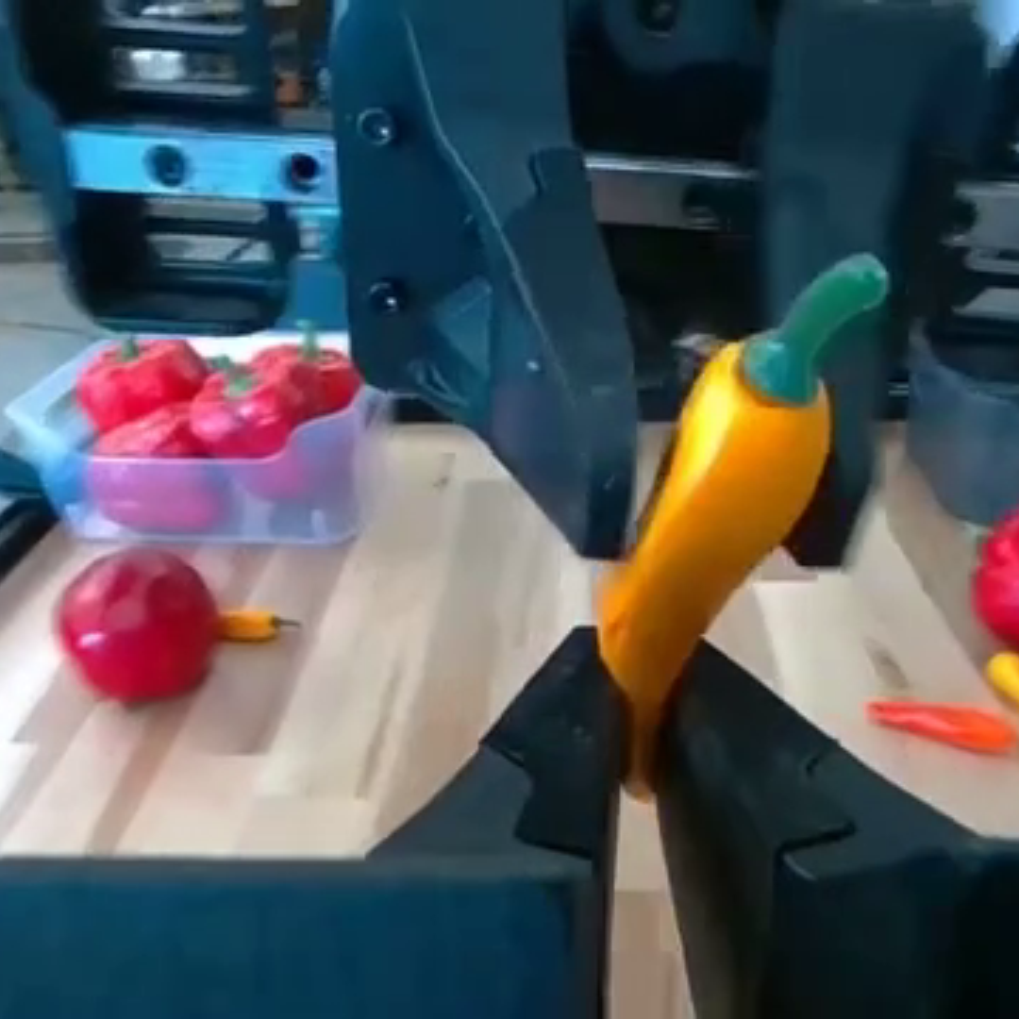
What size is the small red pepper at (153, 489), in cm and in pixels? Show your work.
Real span ≈ 6.5 cm
Edges: (128, 424), (169, 529)
Span in pixels = √((169 - 128)² + (529 - 424)²) = 113 px
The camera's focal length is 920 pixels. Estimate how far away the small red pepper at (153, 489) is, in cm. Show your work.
Distance from the camera = focal length × real span / span in pixels = 920 × 6.5 / 113 = 52.9 cm
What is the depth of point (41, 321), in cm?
354.9
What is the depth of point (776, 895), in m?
0.060
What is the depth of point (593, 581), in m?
0.489
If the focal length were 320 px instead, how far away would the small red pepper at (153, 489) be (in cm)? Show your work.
Distance from the camera = focal length × real span / span in pixels = 320 × 6.5 / 113 = 18.4 cm
